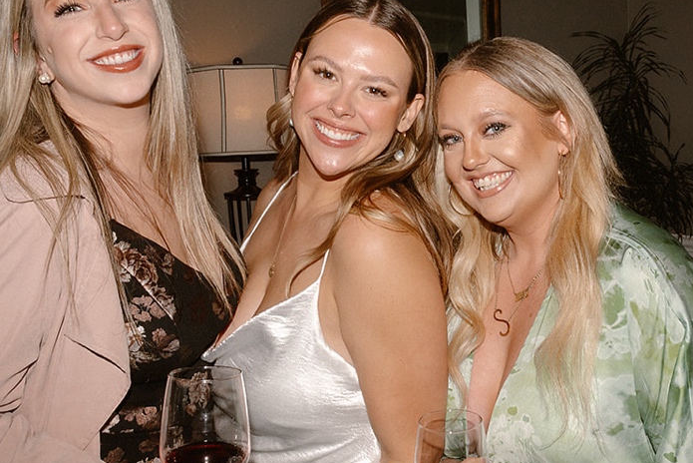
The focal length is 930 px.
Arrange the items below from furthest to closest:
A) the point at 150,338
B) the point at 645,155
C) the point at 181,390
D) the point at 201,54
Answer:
1. the point at 645,155
2. the point at 201,54
3. the point at 150,338
4. the point at 181,390

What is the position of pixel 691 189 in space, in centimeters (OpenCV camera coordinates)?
(201, -25, 518)

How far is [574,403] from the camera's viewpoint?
1624 mm

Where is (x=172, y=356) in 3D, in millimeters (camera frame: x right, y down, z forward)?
(-290, 212, 1641)

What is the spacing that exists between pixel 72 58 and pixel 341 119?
467 millimetres

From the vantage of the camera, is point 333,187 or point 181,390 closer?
point 181,390

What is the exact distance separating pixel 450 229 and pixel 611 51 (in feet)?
12.9

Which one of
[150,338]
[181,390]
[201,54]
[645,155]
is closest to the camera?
[181,390]

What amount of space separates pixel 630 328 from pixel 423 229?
0.41 metres

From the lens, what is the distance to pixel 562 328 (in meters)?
1.65

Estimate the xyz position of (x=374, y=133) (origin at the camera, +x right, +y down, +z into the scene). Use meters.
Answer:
(0.06, -0.19, 1.76)

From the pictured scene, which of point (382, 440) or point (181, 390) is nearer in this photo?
point (181, 390)

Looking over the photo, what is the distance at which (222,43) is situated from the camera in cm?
416

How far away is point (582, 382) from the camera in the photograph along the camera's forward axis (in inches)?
63.4

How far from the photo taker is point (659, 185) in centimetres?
508

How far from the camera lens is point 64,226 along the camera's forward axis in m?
1.53

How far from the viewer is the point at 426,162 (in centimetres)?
189

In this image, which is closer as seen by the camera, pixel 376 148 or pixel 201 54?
pixel 376 148

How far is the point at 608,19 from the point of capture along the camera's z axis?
18.0 ft

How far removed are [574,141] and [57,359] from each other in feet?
3.25

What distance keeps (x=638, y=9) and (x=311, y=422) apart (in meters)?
4.57

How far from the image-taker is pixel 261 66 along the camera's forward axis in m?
3.70

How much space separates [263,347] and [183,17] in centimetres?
264
